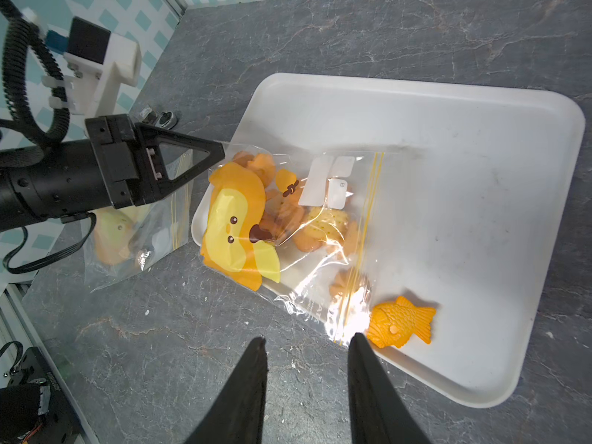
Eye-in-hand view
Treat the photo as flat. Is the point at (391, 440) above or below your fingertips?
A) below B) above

A)

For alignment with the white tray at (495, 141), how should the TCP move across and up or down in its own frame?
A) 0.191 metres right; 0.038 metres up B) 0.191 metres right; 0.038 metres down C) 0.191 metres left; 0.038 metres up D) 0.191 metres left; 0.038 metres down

A)

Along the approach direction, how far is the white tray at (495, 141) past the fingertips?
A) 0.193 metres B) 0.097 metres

A)

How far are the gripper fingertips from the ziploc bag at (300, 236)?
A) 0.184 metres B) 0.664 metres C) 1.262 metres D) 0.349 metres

A)

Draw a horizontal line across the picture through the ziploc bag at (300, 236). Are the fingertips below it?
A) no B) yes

B)

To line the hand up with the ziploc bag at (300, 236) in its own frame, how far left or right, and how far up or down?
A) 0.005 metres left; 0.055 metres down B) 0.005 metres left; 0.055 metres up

A)

